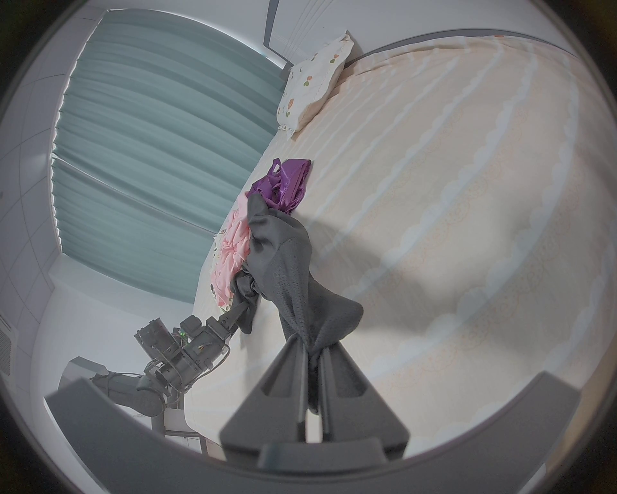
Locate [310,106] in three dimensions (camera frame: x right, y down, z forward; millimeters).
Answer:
(9, -494, 480)

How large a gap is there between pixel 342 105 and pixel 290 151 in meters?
0.246

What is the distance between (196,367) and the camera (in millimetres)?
210

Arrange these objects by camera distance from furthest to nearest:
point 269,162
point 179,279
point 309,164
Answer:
point 179,279
point 269,162
point 309,164

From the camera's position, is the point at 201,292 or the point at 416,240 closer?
the point at 416,240

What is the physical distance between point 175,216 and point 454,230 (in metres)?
2.100

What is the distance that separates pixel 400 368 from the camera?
0.107 m

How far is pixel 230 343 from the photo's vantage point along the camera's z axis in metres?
0.382

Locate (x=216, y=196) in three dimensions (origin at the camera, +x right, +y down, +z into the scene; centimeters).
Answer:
(-92.5, -51.3, 151.4)

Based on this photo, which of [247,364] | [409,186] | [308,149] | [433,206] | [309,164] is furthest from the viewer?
[308,149]

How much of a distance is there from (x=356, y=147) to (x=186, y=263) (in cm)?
242.5

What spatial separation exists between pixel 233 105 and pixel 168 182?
0.944 metres

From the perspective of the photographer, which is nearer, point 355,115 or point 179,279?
point 355,115

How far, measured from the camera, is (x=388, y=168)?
192mm

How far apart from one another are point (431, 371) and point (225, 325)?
12.87 inches

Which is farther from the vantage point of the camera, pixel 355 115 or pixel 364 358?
pixel 355 115

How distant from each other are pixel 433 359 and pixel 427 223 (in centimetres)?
11.5

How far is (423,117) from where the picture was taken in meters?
0.166

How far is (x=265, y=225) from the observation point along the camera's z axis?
266 millimetres

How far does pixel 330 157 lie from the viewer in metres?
0.313

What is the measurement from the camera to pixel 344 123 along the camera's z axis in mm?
323

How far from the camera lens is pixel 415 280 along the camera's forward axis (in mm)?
128

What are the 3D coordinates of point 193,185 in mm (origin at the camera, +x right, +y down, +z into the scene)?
(-1113, -603, 1366)
